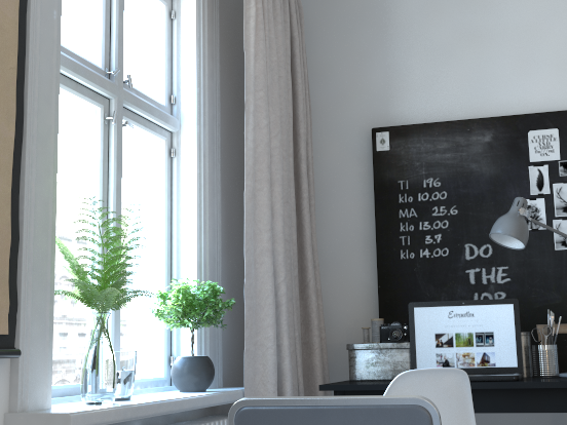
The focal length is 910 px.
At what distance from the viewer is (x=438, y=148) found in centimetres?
416

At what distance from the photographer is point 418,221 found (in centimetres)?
414

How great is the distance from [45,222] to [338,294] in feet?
6.67

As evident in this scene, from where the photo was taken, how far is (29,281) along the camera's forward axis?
2.39 m

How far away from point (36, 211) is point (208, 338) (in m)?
1.25

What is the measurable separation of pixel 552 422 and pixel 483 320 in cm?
62

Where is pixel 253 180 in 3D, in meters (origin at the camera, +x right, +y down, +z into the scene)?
(-0.12, -0.13, 3.51)

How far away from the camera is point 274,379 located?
349 cm

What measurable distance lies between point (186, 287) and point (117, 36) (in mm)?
912

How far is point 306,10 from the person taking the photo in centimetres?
451

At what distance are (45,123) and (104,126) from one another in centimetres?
58

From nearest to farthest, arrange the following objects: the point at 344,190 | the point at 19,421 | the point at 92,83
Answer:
the point at 19,421 → the point at 92,83 → the point at 344,190

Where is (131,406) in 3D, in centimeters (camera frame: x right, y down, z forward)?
(-42, 53, 255)

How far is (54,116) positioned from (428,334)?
6.16ft

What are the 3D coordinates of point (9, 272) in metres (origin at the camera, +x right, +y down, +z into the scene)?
(-0.68, 0.15, 2.28)

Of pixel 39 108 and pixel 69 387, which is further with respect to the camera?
pixel 69 387

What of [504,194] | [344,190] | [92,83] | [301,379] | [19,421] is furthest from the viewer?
[344,190]

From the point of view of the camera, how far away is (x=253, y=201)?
3508 mm

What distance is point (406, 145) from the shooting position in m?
4.21

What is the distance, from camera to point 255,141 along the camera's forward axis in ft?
11.9

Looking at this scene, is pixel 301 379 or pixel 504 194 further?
pixel 504 194

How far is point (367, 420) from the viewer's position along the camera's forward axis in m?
1.76

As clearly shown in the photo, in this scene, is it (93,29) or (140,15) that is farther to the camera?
(140,15)
